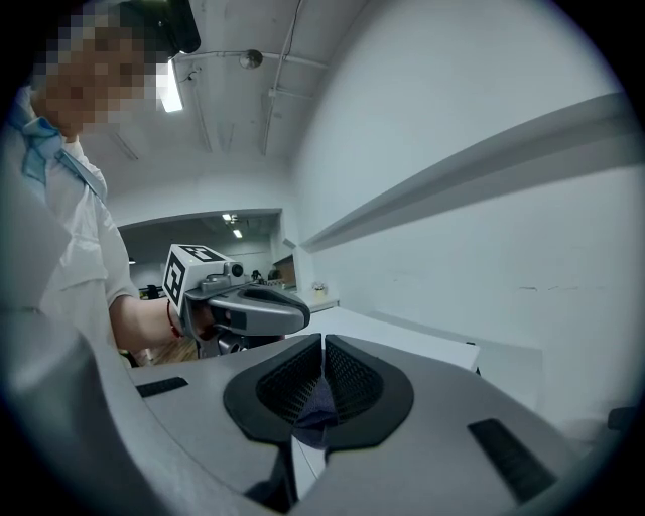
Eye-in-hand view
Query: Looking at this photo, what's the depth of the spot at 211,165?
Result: 188.4 centimetres
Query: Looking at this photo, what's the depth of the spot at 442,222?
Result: 57.6 centimetres
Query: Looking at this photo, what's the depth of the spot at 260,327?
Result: 13.9 centimetres
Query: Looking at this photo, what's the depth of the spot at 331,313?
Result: 48.5 centimetres
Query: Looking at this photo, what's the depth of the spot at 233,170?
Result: 202.5 centimetres
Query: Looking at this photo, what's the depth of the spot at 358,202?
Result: 90.0 centimetres
